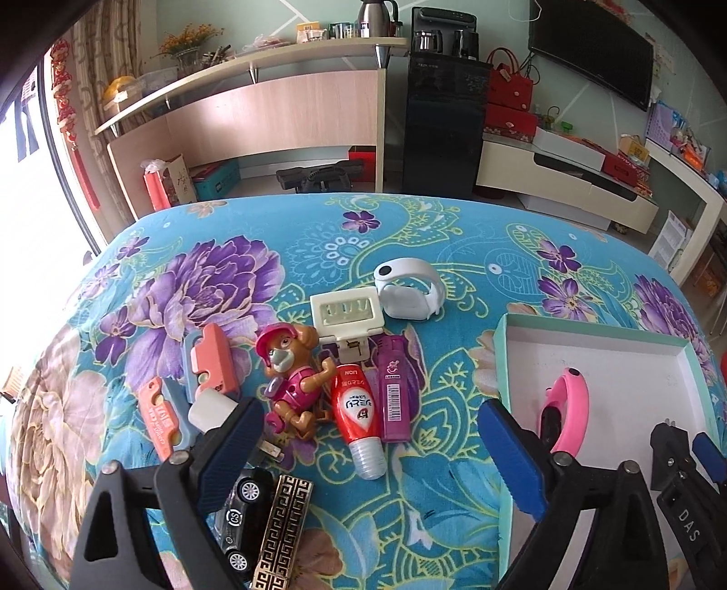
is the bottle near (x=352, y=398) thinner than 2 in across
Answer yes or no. Yes.
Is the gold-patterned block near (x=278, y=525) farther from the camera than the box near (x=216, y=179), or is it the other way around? The box.
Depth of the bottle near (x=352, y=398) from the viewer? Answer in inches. 6.6 in.
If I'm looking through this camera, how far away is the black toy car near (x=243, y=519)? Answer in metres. 0.105 m.
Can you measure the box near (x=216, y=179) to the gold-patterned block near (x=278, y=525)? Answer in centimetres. 161.5 cm.
